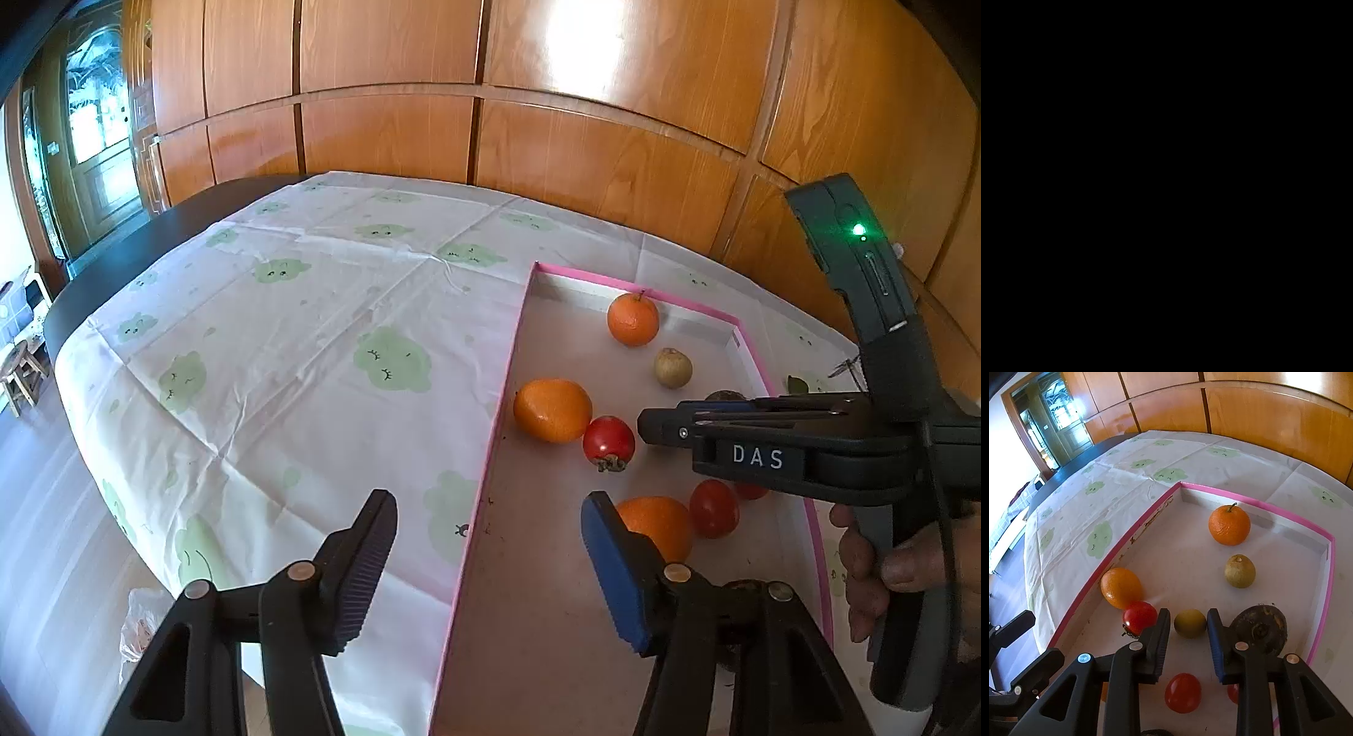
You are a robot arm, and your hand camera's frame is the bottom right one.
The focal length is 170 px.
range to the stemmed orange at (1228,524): 5.7 inches
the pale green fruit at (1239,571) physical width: 1.1 inches
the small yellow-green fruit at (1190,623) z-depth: 4.7 inches
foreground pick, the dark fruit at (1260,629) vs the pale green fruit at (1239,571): the dark fruit
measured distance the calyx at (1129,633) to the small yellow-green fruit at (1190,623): 2.0 inches
